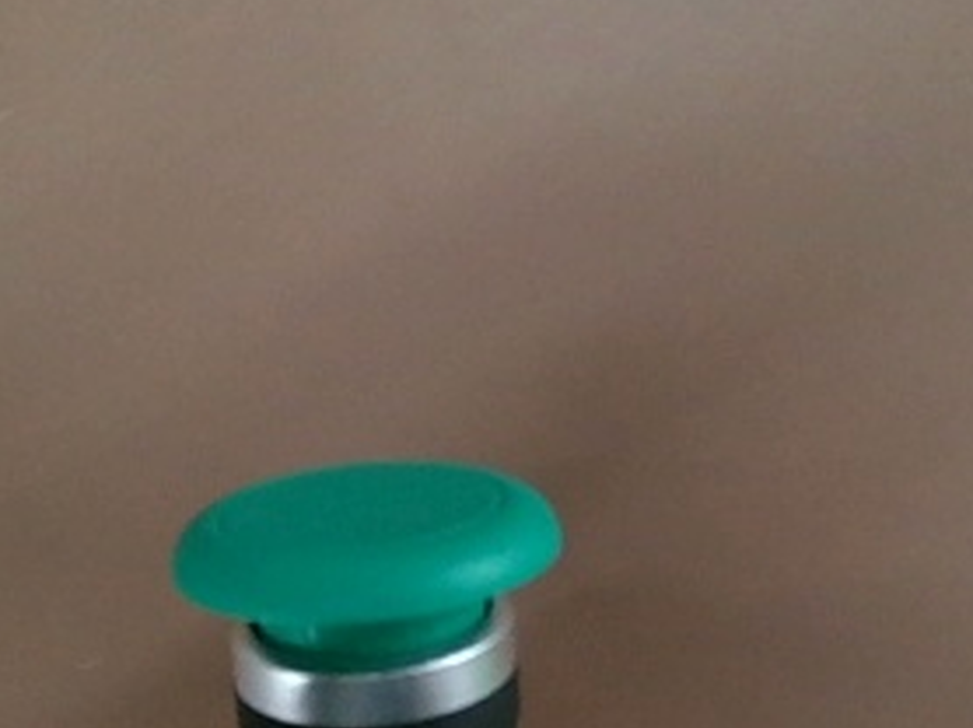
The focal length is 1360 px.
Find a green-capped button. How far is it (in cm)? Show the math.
Location: (362, 565)
Endpoints: (176, 567), (544, 567)
Span in pixels = 544 - 176 = 368 px
Actual span ≈ 3.6 cm
Distance from the camera = focal length * actual span / span in pixels = 1360 * 3.6 / 368 = 13.3 cm
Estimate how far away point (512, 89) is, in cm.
36.5
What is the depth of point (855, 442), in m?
0.39
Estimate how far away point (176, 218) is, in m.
0.38
